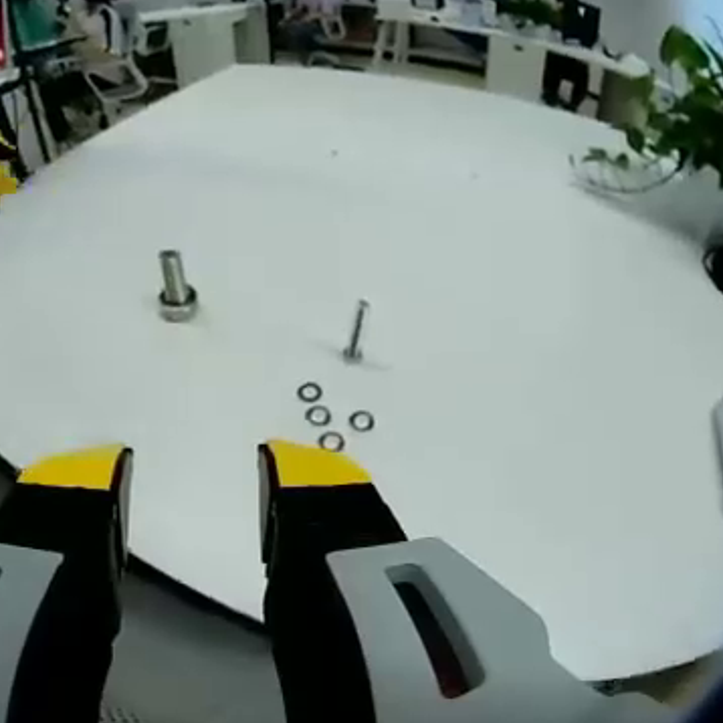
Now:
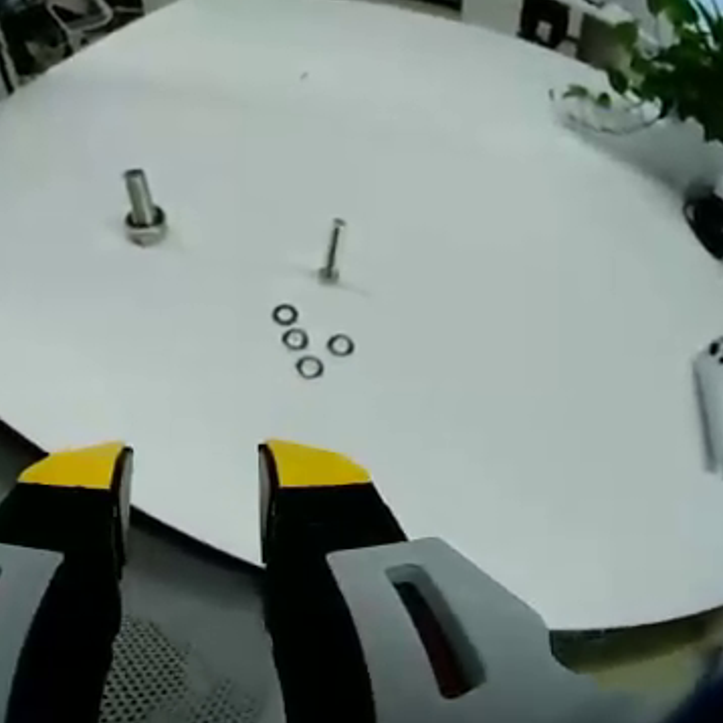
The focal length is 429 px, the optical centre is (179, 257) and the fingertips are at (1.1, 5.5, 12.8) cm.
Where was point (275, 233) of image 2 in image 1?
[302, 312]
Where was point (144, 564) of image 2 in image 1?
[155, 616]
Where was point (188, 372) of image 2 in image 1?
[212, 445]
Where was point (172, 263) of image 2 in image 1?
[201, 341]
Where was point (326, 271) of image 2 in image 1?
[350, 351]
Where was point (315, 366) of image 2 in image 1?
[337, 441]
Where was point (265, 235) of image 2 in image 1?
[292, 314]
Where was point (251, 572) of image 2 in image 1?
[260, 631]
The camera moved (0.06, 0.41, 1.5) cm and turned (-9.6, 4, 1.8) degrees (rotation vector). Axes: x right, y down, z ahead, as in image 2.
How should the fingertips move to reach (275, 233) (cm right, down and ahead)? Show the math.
Same point in image 1: (302, 312)
Lens distortion: small
With the camera's turn undone = (302, 312) rotated by (9.6, -4, -1.8) degrees = (270, 236)
Shift in x = 270 - 275 = -5 px, too small to triangulate
Depth by eye ≈ 37.0 cm
Right of the camera ≈ 8.5 cm
Down from the camera ≈ -2.1 cm
From the fingertips = (right, down, depth) - fingertips = (8.5, -2.1, 37.0) - (1.1, 5.5, 12.8) = (7.4, -7.6, 24.2) cm
Between the fingers? no
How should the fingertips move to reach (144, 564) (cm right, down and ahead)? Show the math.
Same point in image 1: (155, 616)
Lens distortion: too large to triangulate
Depth by eye ≈ 20.2 cm
Right of the camera ≈ -2.0 cm
Down from the camera ≈ 17.9 cm
From the fingertips = (right, down, depth) - fingertips = (-2.0, 17.9, 20.2) - (1.1, 5.5, 12.8) = (-3.1, 12.4, 7.4) cm
Between the fingers? no
